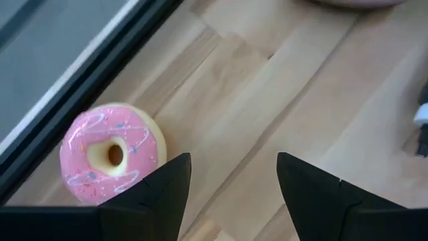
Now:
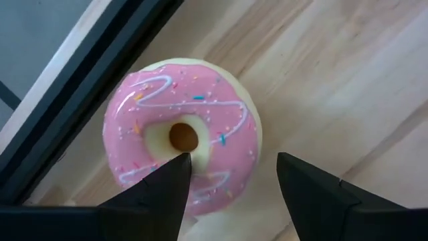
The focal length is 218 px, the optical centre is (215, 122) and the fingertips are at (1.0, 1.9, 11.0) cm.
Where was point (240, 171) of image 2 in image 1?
[145, 170]
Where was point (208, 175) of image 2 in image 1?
[126, 174]
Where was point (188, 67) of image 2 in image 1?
[114, 108]
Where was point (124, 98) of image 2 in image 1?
[76, 128]
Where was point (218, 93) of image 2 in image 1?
[131, 122]
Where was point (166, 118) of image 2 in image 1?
[101, 139]
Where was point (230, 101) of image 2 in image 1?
[138, 126]
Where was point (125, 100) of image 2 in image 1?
[76, 129]
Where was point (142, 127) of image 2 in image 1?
[86, 146]
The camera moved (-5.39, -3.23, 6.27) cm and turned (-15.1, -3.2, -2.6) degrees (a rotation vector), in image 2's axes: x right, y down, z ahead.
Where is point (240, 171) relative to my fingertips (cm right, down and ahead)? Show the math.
In image 1: (145, 170)
Lens distortion: small
Corrected for the turn = (145, 170) rotated by (15.1, 3.2, 2.6) degrees = (159, 109)
Shift in x = 159 - 240 = -81 px
Pixels from centre = 159 - 215 = -56 px
Depth = (focal length · move right - pixels from centre · move ahead) / shift = (218 · (-5.39) - (-56) · 6.27) / (-81) = (-1175.02 - (-351.12)) / (-81) = -823.9 / (-81) = 10.2 cm
Right of the camera = (x - centre x) · depth / focal length = (240 - 215) · 10.2 / 218 = 1.2 cm
Down from the camera = (y - centre y) · depth / focal length = (171 - 122) · 10.2 / 218 = 2.3 cm
Offset = (right, down, depth) - fingertips = (1.2, 2.3, 10.2) - (1.0, 1.9, 11.0) = (0.2, 0.4, -0.8) cm
Between the fingers? yes
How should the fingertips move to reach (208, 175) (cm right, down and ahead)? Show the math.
In image 1: (126, 174)
Lens distortion: small
Corrected for the turn = (126, 174) rotated by (15.1, 3.2, 2.6) degrees = (141, 112)
Shift in x = 141 - 208 = -67 px
Pixels from centre = 141 - 215 = -74 px
Depth = (focal length · move right - pixels from centre · move ahead) / shift = (218 · (-5.39) - (-74) · 6.27) / (-67) = (-1175.02 - (-463.98)) / (-67) = -711.04 / (-67) = 10.6 cm
Right of the camera = (x - centre x) · depth / focal length = (208 - 215) · 10.6 / 218 = -0.3 cm
Down from the camera = (y - centre y) · depth / focal length = (175 - 122) · 10.6 / 218 = 2.6 cm
Offset = (right, down, depth) - fingertips = (-0.3, 2.6, 10.6) - (1.0, 1.9, 11.0) = (-1.3, 0.7, -0.4) cm
Between the fingers? yes
